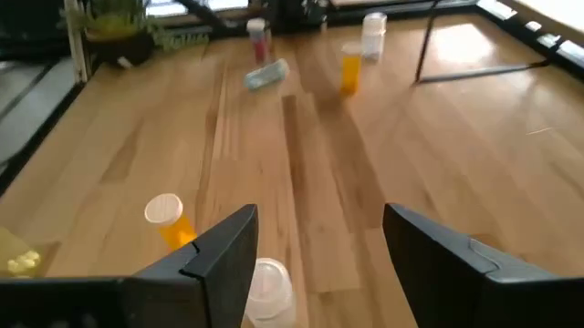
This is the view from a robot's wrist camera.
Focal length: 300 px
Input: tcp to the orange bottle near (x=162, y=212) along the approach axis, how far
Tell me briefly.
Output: Close to 9.3 cm.
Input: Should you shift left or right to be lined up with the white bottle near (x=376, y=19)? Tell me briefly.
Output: Right.
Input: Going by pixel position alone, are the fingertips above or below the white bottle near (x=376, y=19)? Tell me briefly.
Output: In the image, the fingertips are below the white bottle near (x=376, y=19).
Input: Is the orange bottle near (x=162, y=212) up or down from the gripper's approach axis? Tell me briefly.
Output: It's down.
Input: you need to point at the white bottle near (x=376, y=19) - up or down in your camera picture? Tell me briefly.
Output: Up, in its own frame.
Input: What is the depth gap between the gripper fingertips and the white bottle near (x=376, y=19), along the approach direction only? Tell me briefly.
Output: About 39.6 cm along the axis.
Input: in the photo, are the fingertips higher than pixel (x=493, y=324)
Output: Yes.
